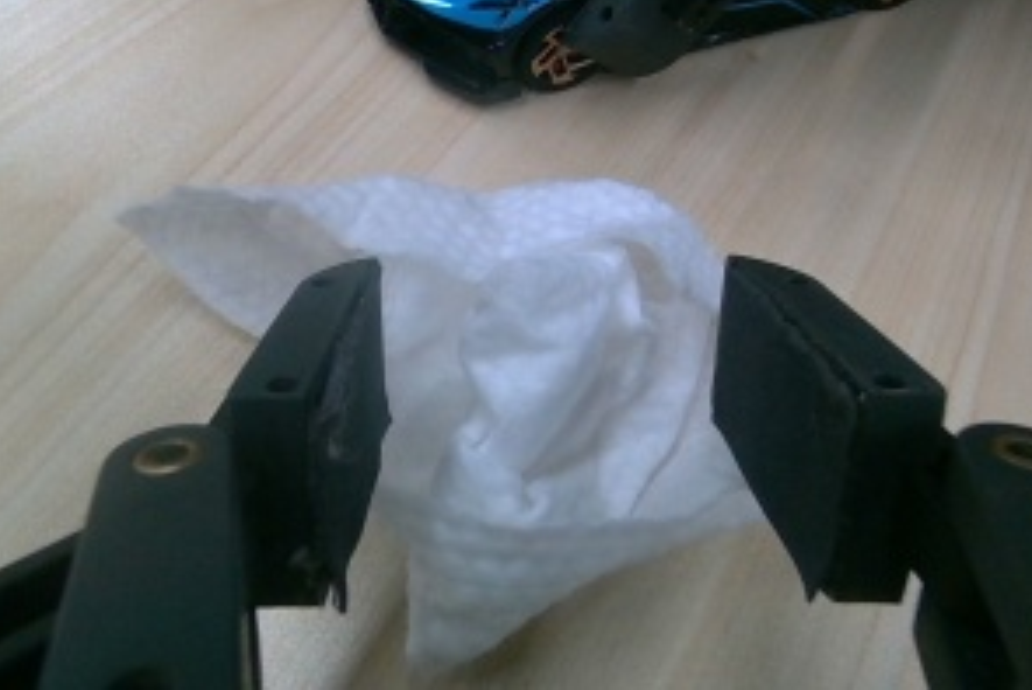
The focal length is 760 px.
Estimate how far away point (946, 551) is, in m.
0.064
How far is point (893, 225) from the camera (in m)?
0.155
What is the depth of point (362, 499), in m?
0.082
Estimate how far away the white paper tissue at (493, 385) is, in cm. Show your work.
True size: about 5.9 cm
Edge pixels: (392, 178), (590, 580)
Apparent size = sqrt((590 - 392)^2 + (580 - 178)^2) = 448 px
Depth = focal length * true size / apparent size = 760 * 5.9 / 448 = 10.0 cm
